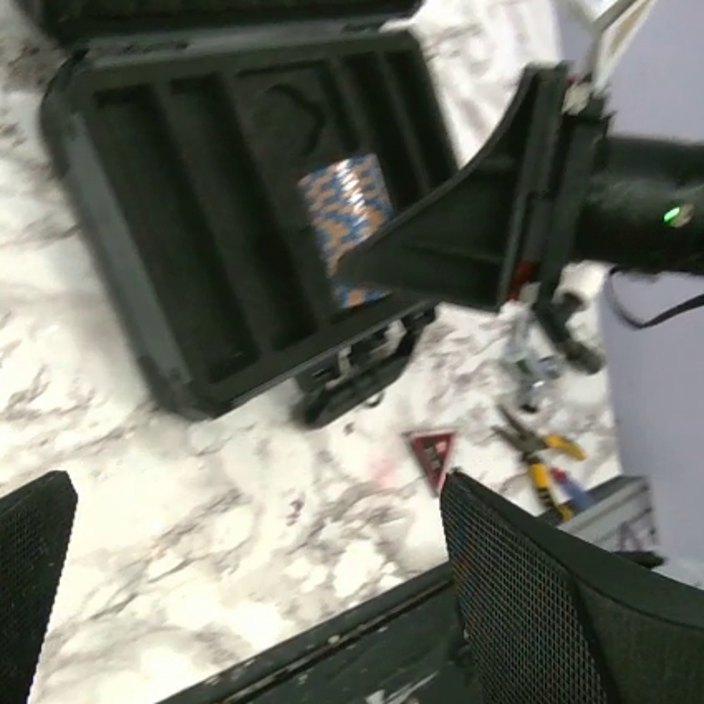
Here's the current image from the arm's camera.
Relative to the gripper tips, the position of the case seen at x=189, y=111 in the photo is higher.
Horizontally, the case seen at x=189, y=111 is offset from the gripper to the left.
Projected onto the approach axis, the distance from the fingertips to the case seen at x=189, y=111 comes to 12.6 in.
